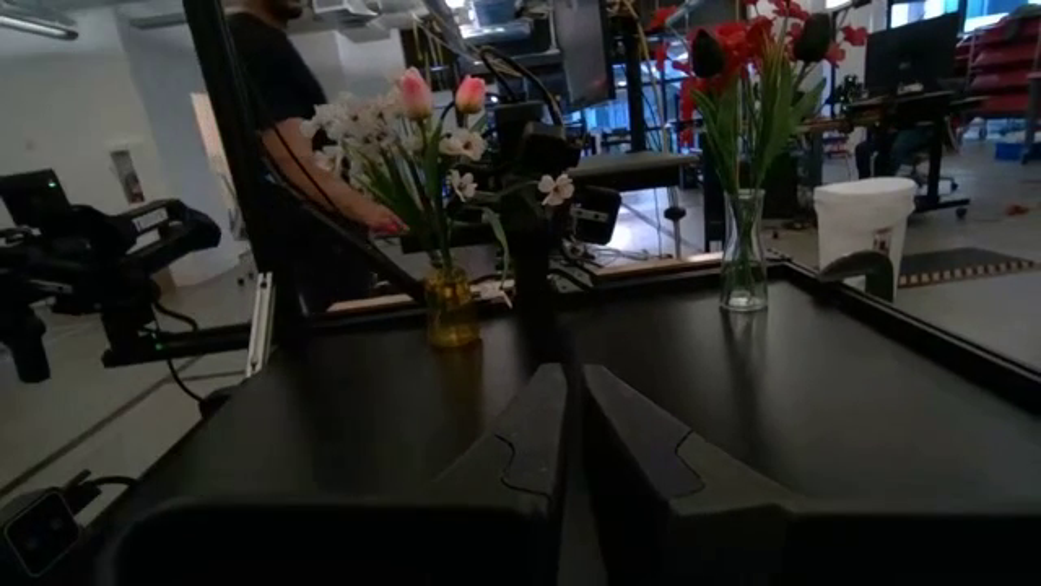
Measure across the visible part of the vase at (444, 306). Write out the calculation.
True size: about 5.7 cm
Edges: (427, 308), (473, 305)
Size in the image = sqrt((473 - 427)^2 + (308 - 305)^2) = 46 px
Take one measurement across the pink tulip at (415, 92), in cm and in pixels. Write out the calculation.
True size: about 4.6 cm
Edges: (412, 69), (420, 119)
Size in the image = sqrt((420 - 412)^2 + (119 - 69)^2) = 51 px
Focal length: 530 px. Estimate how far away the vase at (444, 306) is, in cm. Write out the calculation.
Depth = focal length * true size / size in the image = 530 * 5.7 / 46 = 65.7 cm
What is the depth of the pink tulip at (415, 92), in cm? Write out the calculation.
Depth = focal length * true size / size in the image = 530 * 4.6 / 51 = 47.8 cm
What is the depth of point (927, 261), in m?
3.264
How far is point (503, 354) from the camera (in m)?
0.618
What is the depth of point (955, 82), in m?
3.907
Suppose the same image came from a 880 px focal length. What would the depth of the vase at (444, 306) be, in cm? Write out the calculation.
Depth = focal length * true size / size in the image = 880 * 5.7 / 46 = 109.0 cm
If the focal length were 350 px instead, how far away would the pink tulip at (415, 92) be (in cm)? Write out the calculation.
Depth = focal length * true size / size in the image = 350 * 4.6 / 51 = 31.6 cm
